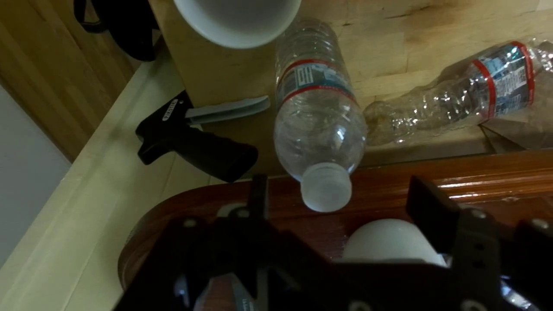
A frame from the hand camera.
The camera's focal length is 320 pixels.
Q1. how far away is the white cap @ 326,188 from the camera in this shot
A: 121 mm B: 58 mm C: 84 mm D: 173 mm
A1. D

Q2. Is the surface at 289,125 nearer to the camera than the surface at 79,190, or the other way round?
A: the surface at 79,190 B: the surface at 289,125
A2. B

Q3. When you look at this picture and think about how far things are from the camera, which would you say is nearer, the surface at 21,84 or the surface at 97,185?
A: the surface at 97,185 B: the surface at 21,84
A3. A

